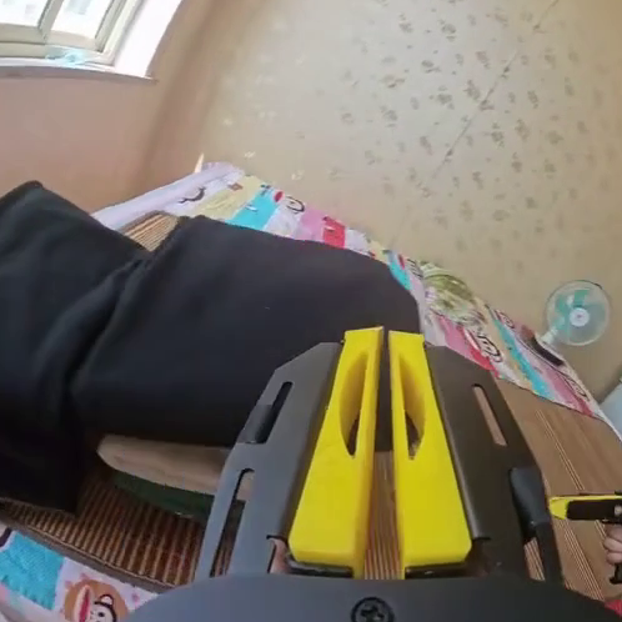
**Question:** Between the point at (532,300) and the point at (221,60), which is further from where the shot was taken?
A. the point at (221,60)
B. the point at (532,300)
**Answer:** B

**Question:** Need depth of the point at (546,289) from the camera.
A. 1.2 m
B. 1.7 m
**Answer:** B

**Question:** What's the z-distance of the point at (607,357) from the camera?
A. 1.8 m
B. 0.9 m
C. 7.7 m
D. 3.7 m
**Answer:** A

